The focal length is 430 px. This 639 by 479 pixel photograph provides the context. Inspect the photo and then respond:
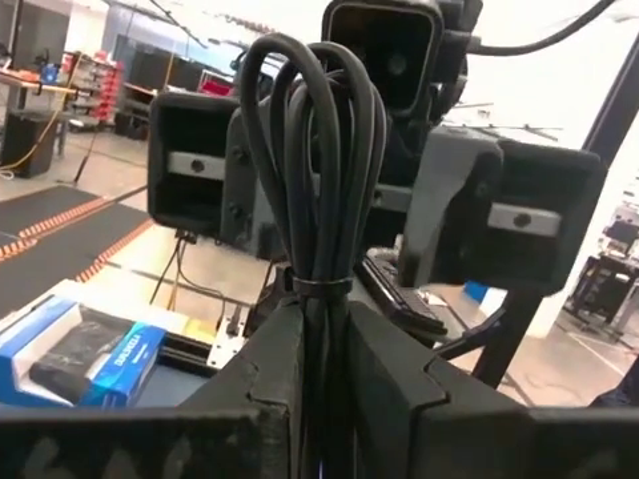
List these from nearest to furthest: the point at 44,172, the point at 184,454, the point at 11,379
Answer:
the point at 184,454 < the point at 11,379 < the point at 44,172

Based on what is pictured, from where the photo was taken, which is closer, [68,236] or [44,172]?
[68,236]

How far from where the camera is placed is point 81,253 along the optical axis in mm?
2687

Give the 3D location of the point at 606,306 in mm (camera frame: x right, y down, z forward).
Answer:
(2984, 704, 4714)

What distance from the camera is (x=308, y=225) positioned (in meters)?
0.097

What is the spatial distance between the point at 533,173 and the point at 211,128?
0.417 ft

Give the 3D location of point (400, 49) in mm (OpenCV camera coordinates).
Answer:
(32, -77, 178)

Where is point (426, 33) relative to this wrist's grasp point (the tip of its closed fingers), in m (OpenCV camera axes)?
(0.041, -0.101, 0.064)

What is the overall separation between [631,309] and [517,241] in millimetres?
5471

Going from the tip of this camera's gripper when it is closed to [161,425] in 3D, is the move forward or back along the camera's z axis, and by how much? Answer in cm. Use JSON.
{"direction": "back", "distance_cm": 7.7}

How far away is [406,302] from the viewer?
1070mm

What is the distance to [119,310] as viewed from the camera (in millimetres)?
709

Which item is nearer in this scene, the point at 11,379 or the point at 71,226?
the point at 11,379

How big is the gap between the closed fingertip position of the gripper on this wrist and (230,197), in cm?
6.0

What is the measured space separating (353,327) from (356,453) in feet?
0.085

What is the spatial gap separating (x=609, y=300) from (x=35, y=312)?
5.369 meters

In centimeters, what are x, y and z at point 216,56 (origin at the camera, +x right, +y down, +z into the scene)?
(-120.0, -212.0, 491.4)

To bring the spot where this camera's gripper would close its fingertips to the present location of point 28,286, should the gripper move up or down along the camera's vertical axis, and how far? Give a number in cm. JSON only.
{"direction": "down", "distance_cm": 22.9}

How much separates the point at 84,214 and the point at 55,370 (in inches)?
125.90

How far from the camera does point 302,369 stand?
0.084 m

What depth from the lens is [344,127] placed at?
98mm

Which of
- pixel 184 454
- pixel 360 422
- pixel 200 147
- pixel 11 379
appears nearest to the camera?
pixel 184 454

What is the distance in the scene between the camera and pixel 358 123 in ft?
0.318

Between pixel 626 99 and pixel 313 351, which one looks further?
pixel 626 99

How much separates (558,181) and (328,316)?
122 mm

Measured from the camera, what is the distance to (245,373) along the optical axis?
66mm

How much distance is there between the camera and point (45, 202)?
323.4 centimetres
